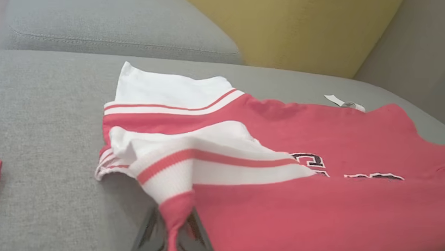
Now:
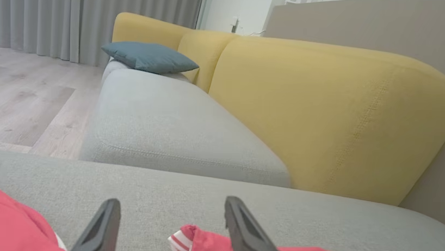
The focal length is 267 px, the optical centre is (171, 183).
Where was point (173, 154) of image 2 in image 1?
[106, 38]
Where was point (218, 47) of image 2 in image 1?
out of view
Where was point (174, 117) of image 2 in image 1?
out of view
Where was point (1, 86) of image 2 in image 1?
out of view
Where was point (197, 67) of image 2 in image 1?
out of view
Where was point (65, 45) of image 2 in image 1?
out of view
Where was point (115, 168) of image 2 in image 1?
[26, 51]
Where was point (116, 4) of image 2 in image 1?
out of view
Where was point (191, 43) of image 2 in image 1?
out of view
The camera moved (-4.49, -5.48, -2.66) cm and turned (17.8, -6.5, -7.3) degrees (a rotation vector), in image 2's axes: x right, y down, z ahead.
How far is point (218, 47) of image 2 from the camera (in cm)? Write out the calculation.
In image 1: out of view, so can't triangulate
Depth: about 157.9 cm
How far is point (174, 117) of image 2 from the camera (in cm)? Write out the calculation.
In image 1: out of view, so can't triangulate
Depth: about 78.0 cm
